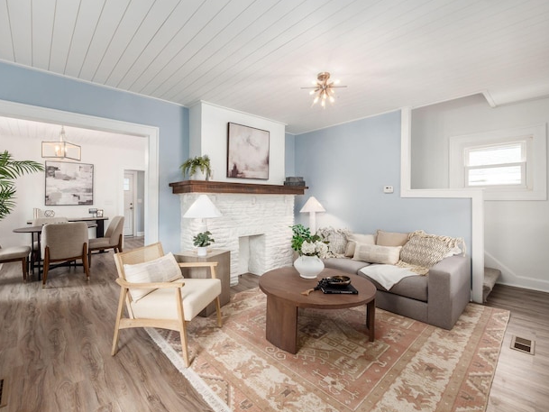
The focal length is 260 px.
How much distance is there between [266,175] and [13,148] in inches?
220

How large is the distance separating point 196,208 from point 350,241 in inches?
89.7

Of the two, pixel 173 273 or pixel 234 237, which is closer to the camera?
pixel 173 273

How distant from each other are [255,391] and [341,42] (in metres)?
2.79

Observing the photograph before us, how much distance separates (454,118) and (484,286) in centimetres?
258

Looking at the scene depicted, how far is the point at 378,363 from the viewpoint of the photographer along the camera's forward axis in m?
2.04

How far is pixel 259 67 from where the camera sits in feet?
9.03

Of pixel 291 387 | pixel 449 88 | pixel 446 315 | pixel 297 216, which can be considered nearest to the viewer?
pixel 291 387

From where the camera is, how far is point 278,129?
15.4 ft

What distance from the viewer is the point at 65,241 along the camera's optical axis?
3.94m

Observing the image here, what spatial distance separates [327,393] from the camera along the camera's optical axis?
1.71 meters

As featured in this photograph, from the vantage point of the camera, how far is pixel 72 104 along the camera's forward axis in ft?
9.73

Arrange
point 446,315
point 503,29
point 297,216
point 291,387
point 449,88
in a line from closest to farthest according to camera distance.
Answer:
point 291,387
point 503,29
point 446,315
point 449,88
point 297,216

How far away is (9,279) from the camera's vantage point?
4.01 metres

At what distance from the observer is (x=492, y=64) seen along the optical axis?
2723 mm

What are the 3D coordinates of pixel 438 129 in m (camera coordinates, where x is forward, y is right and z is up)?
(4.40, 2.70, 1.26)

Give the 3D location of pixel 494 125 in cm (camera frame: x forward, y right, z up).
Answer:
(394, 323, 118)

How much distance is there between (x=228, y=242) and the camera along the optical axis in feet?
12.9

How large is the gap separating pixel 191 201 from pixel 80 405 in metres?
2.43

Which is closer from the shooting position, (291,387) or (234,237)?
(291,387)

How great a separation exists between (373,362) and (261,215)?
9.06ft

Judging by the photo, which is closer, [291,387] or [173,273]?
[291,387]

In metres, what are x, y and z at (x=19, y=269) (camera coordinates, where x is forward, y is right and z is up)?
(4.61, -4.55, -1.13)
